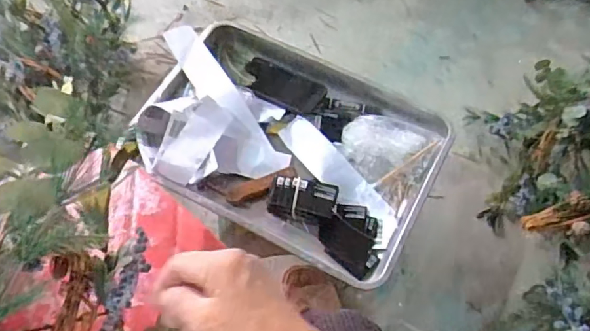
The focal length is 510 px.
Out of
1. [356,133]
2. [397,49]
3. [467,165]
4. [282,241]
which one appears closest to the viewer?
[282,241]

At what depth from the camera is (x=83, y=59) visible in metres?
1.081

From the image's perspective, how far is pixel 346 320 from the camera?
52.0cm

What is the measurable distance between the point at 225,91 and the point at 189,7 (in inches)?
21.30

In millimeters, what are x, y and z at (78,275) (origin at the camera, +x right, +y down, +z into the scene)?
(-182, 93, 432)

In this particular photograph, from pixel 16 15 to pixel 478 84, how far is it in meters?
1.022

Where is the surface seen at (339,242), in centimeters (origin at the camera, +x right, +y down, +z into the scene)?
(7.3, 12.6, 83.7)

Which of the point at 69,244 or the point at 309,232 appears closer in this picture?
the point at 69,244

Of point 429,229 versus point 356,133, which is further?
point 429,229

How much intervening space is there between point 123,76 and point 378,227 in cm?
73.4

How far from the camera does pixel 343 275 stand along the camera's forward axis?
2.515ft

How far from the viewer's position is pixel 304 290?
0.954m

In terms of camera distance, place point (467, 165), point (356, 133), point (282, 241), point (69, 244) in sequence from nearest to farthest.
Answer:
point (69, 244) < point (282, 241) < point (356, 133) < point (467, 165)

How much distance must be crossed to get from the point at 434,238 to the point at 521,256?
18.9 centimetres

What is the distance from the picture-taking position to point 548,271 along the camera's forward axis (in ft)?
3.370

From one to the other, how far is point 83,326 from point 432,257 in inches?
30.09

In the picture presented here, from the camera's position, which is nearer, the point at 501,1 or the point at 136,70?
the point at 136,70

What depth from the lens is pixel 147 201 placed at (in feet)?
1.929

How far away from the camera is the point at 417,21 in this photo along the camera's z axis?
4.406 feet

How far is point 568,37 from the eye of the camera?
1.372 metres

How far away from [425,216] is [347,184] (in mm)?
317

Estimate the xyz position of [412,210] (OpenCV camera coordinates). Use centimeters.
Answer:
(18.9, 7.3, 83.1)

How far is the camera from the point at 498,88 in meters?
1.197
